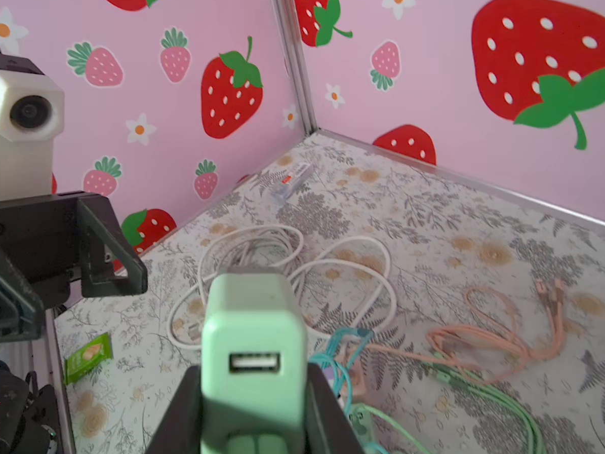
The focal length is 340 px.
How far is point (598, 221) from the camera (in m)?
0.49
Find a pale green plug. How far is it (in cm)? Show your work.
Position in the image: (255, 333)
Edge pixels: (201, 375), (306, 375)
Size in pixels = 306 - 201 = 105 px
Actual size: about 2.5 cm
Depth = focal length * actual size / size in pixels = 340 * 2.5 / 105 = 8.1 cm
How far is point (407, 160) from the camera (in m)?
0.70
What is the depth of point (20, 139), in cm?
19.6
